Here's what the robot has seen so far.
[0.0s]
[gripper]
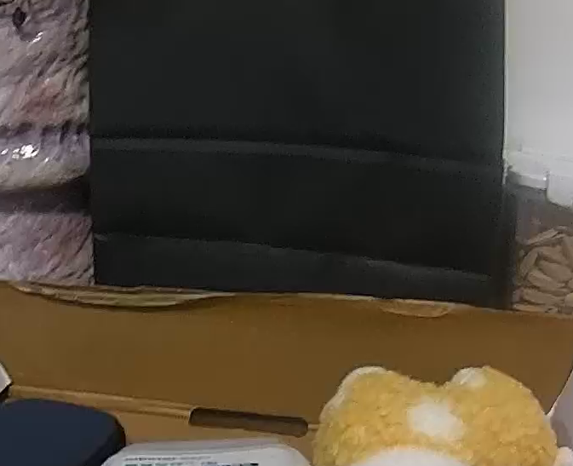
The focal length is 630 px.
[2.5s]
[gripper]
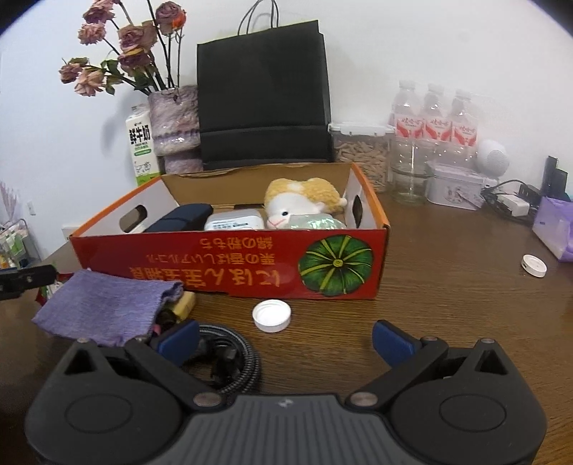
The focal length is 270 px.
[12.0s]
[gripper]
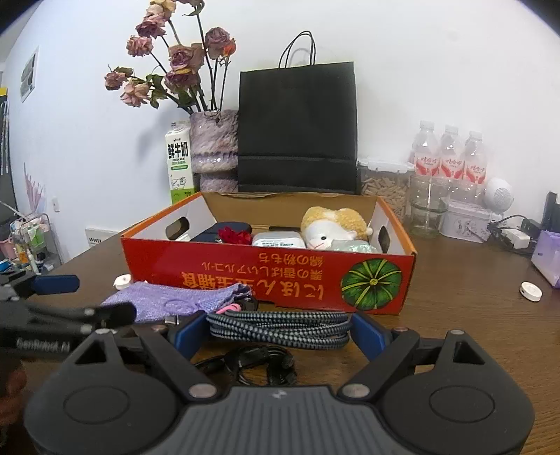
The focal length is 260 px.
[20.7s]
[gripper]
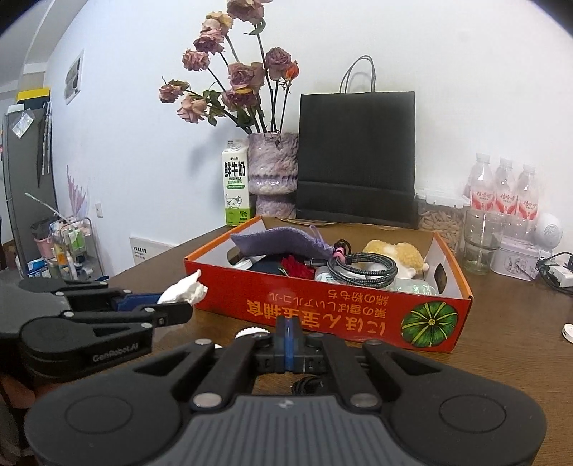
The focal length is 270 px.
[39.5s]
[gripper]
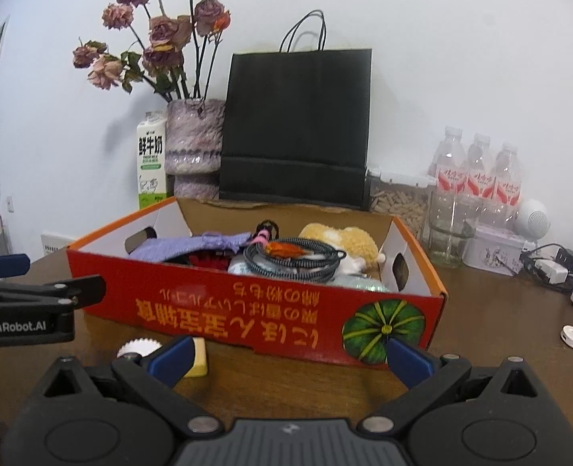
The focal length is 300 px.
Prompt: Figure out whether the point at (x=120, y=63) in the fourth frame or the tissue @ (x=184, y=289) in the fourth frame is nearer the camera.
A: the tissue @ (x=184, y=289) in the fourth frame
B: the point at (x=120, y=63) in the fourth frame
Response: A

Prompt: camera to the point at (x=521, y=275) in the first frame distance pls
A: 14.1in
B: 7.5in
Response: A

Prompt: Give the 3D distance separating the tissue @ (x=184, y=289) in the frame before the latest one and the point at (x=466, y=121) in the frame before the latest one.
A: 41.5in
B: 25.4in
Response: B

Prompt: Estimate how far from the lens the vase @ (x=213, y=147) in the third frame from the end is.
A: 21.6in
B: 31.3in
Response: A

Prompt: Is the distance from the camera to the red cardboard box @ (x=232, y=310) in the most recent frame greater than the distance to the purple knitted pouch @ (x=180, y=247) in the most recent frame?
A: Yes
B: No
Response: B

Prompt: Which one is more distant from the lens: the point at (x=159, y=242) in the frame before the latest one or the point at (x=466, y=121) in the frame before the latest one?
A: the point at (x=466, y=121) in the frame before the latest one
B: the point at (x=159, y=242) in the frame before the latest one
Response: B

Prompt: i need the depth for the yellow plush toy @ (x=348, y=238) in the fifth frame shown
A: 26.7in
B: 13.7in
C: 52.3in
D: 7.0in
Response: B

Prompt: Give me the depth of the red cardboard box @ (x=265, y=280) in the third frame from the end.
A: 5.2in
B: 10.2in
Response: B

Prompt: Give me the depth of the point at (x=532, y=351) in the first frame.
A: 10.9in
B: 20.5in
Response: A

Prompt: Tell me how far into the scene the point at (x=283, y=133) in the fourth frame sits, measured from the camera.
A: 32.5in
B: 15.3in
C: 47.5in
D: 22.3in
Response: D

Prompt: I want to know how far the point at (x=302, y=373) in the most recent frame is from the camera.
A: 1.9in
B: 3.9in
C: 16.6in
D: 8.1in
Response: D

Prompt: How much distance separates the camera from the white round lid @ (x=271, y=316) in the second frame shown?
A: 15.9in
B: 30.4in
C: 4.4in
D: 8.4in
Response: D

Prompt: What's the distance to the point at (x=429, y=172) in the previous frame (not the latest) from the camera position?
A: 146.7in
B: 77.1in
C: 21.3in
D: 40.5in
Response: C

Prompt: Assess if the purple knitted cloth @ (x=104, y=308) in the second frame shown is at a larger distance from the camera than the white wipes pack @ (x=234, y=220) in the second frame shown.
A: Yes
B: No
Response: B

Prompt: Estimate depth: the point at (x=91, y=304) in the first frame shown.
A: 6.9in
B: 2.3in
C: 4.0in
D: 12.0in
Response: D

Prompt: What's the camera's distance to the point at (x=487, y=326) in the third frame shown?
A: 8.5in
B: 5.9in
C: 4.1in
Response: A

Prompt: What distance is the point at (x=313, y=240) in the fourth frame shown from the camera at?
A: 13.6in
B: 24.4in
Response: A

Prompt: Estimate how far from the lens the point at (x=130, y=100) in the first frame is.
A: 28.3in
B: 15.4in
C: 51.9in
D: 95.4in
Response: B

